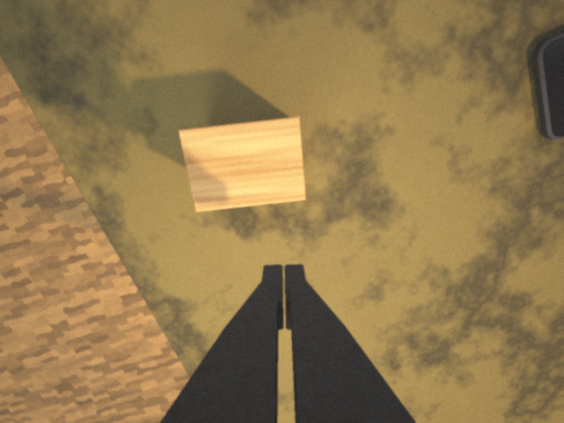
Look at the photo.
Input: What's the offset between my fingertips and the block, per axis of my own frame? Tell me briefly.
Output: 2.1 cm left, 4.0 cm up and 5.0 cm forward.
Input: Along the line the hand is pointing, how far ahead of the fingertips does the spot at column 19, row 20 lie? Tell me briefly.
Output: Close to 11.5 cm.
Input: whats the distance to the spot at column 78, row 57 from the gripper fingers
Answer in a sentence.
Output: The gap is 21.0 cm.
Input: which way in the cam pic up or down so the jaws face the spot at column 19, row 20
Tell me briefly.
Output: Up in the wrist-cam view.
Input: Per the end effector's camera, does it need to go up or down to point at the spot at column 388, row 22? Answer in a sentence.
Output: The gripper should go up.
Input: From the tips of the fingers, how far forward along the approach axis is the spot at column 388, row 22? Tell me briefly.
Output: Looks like 12.2 cm.
